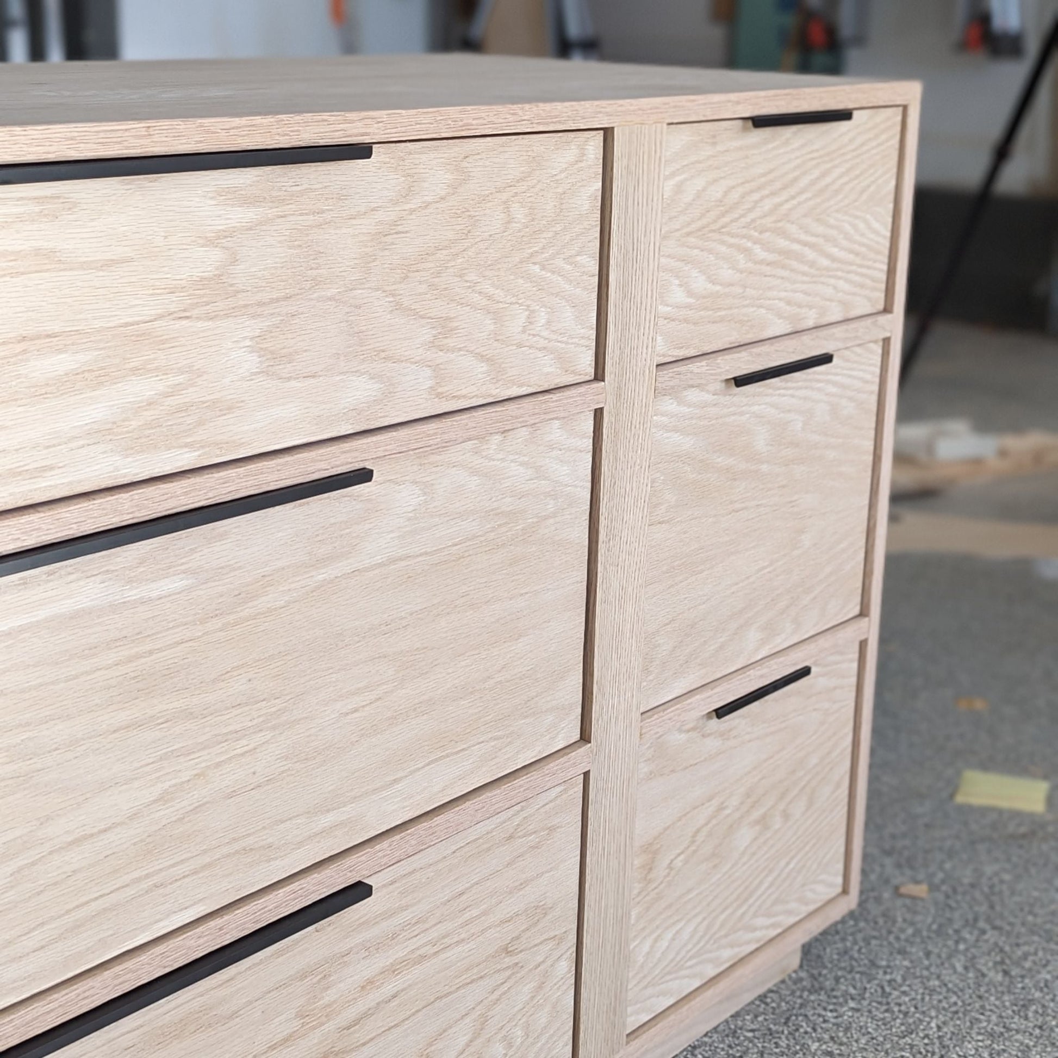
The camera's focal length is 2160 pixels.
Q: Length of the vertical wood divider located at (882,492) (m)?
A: It's 0.694 metres long.
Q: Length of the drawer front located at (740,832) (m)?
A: It's 0.379 metres long.
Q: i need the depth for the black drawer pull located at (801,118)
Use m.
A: The black drawer pull located at (801,118) sits about 1.696 metres away.
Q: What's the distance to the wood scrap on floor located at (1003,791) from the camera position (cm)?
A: The camera is 238.2 centimetres from the wood scrap on floor located at (1003,791).
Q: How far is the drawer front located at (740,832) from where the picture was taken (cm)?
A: Around 188.1 centimetres.
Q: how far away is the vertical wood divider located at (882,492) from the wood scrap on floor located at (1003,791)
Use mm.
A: roughly 616 millimetres
